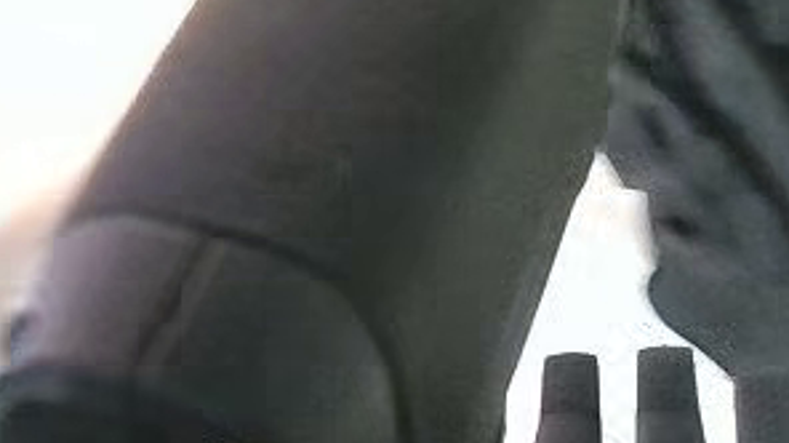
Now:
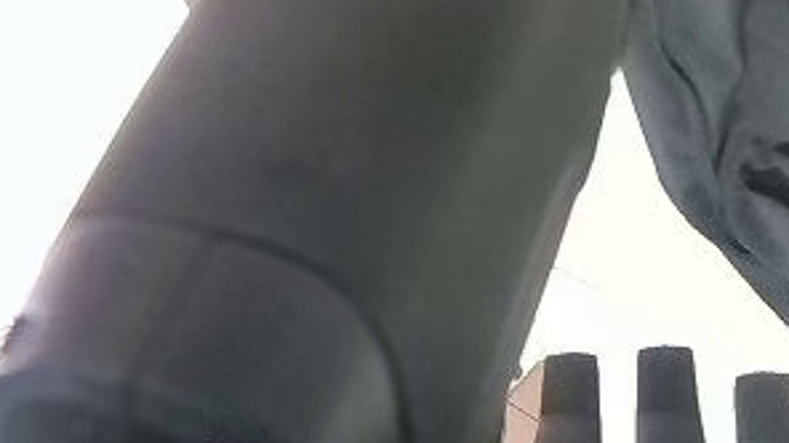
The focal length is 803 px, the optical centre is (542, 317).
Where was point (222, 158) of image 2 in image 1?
on the gripper
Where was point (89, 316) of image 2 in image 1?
on the gripper
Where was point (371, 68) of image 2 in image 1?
on the gripper
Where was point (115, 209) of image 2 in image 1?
on the gripper
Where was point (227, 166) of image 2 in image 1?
on the gripper
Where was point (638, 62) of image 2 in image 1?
out of view
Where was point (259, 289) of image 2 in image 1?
on the gripper
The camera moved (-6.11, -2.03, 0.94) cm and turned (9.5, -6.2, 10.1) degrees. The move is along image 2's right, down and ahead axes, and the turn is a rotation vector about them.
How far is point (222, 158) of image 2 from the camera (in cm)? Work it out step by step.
Same point in image 1: it moves with the camera, so can't triangulate
Depth by eye ≈ 4.5 cm
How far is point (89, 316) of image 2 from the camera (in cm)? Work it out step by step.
Same point in image 1: it moves with the camera, so can't triangulate
Depth by eye ≈ 4.0 cm
